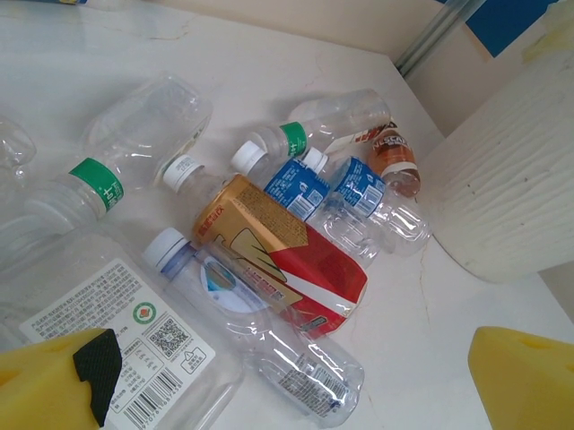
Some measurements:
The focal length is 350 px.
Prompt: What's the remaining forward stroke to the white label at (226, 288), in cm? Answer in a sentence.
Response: The forward distance from the fingertips along the approach axis to the white label at (226, 288) is 16.2 centimetres.

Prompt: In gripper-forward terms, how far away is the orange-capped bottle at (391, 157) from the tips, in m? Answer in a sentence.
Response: Counting only the direction the gripper points, the orange-capped bottle at (391, 157) is ahead of the jaw tips by 0.350 metres.

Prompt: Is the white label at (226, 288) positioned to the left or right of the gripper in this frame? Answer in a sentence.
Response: Relative to the end effector, the white label at (226, 288) falls on the left.

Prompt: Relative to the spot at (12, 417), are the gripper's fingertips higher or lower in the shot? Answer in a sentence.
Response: The gripper's fingertips are higher in the shot.

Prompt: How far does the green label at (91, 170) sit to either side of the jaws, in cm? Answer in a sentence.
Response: Compared with the fingertips, the green label at (91, 170) sits off to the side by 13.5 centimetres left.

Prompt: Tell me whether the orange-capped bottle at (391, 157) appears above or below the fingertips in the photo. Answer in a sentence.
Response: The orange-capped bottle at (391, 157) appears above the fingertips in the photo.

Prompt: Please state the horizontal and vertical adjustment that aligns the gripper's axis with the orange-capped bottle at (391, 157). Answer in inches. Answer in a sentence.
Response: To line the gripper up with the orange-capped bottle at (391, 157) in its own frame, it should move 4.8 inches right and 2.0 inches down.

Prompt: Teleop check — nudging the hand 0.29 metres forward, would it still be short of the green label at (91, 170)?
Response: No.

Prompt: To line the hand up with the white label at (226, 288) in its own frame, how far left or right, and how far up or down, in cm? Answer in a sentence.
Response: The in-plane displacement from the gripper axis to the white label at (226, 288) amounts to 5.2 centimetres left and 10.6 centimetres down.

